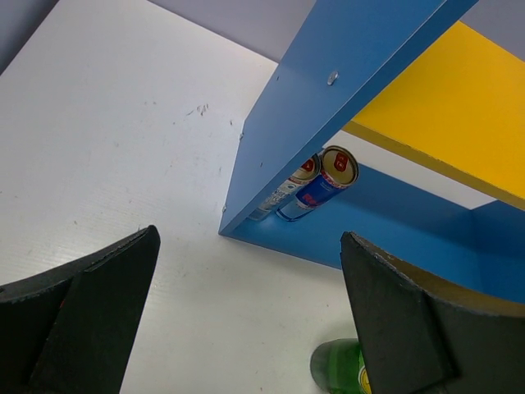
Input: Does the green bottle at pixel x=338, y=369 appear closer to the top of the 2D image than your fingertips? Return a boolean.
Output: False.
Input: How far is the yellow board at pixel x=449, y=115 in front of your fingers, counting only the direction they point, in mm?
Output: 134 mm forward.
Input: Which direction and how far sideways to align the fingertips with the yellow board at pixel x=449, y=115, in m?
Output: Around 0.154 m right.
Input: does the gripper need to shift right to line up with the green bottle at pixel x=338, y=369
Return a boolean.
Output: true
